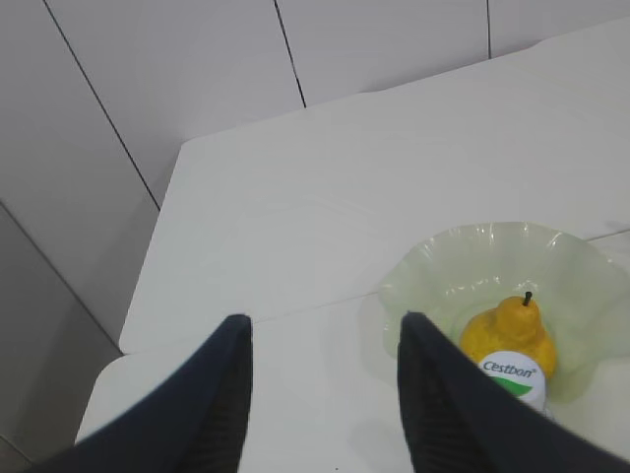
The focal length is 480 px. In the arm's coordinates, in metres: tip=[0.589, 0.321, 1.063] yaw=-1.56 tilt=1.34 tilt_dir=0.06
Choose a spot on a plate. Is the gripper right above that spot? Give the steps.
Plate: pixel (433, 267)
Where the gripper would land: below the image
Error right in the image: about 0.069 m
Error up in the image: about 0.311 m
Image right, in the arm's axes = (cos(yaw), sin(yaw)) = (cos(-1.56), sin(-1.56)) = (0.011, -1.000)
Image up, in the arm's axes = (-sin(yaw), cos(yaw)) = (1.000, 0.011)
Move = error right * image right + error up * image up = 0.069 * (0.011, -1.000) + 0.311 * (1.000, 0.011) = (0.312, -0.066) m
New position = tip + move = (0.589, 0.321) + (0.312, -0.066) = (0.901, 0.255) m
Distance to move = sqrt(0.312^2 + (-0.066)^2) = 0.319 m
Lined up (within 0.02 m)? 0.319 >= 0.02, so no
